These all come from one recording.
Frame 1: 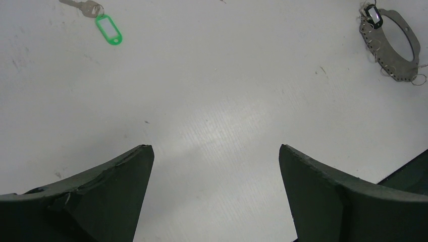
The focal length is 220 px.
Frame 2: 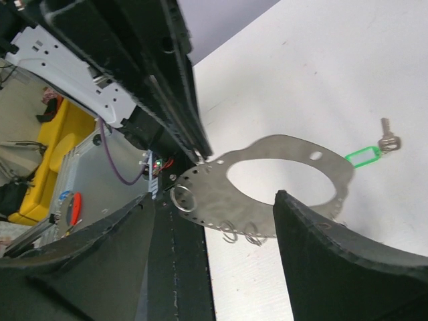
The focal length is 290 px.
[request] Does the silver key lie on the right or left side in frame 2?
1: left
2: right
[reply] 2
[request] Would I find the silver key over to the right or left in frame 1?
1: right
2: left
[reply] 2
